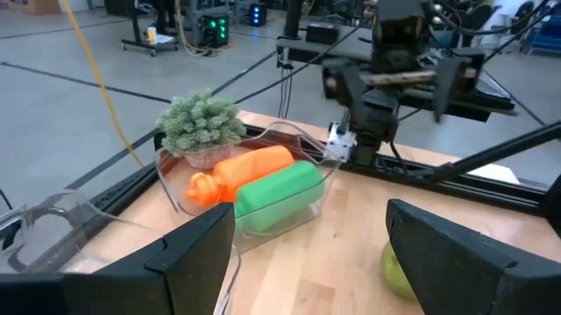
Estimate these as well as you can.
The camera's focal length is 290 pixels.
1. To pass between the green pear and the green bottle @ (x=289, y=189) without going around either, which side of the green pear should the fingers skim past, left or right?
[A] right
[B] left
B
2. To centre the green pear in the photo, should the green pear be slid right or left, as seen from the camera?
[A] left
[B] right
A
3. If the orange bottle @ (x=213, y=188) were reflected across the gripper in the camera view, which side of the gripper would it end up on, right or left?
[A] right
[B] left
A
